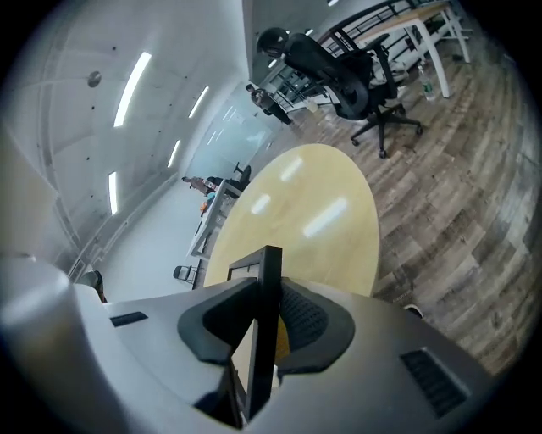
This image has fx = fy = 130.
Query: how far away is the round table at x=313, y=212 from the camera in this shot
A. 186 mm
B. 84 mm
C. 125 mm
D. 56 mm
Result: A
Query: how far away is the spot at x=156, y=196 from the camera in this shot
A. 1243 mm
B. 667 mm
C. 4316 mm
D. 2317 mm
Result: C
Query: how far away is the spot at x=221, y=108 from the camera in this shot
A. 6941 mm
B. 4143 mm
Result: B
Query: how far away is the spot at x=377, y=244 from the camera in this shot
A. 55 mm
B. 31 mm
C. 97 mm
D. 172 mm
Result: C
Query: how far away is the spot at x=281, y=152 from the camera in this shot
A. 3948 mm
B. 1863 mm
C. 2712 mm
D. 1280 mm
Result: C
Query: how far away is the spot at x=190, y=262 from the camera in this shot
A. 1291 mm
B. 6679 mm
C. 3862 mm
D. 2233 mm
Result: C
